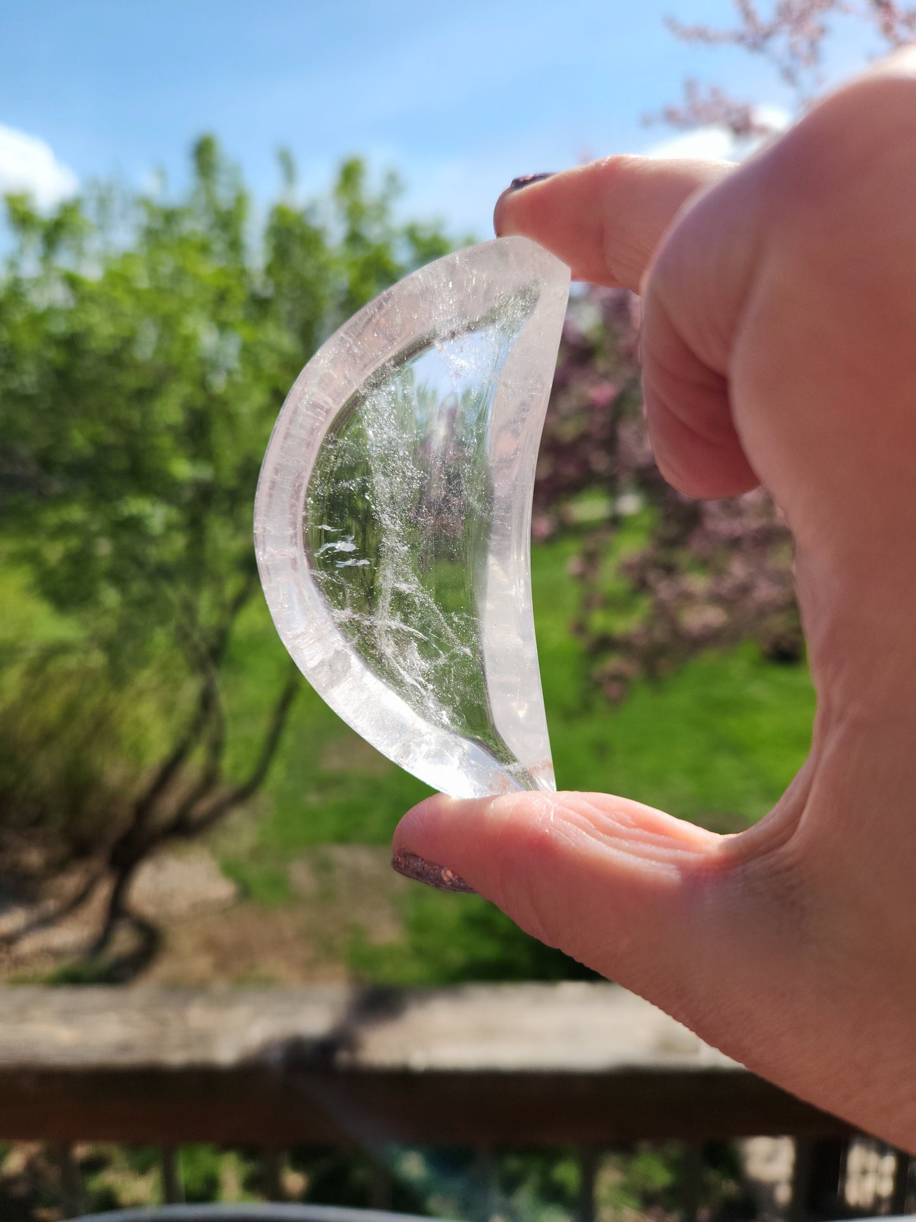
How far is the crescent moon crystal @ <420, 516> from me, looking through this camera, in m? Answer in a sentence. The crescent moon crystal @ <420, 516> has a depth from the camera of 0.152m.
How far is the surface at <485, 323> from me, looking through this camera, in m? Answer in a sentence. The surface at <485, 323> has a depth from the camera of 0.153m.
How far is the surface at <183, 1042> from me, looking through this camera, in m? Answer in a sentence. The surface at <183, 1042> has a depth from the camera of 0.186m.
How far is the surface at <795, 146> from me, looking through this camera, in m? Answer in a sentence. The surface at <795, 146> has a depth from the camera of 0.102m.
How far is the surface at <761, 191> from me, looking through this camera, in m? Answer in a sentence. The surface at <761, 191> has a depth from the camera of 0.103m.
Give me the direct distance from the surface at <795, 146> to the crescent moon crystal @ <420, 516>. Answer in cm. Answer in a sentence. The real-world distance between the surface at <795, 146> and the crescent moon crystal @ <420, 516> is approximately 6.9cm.
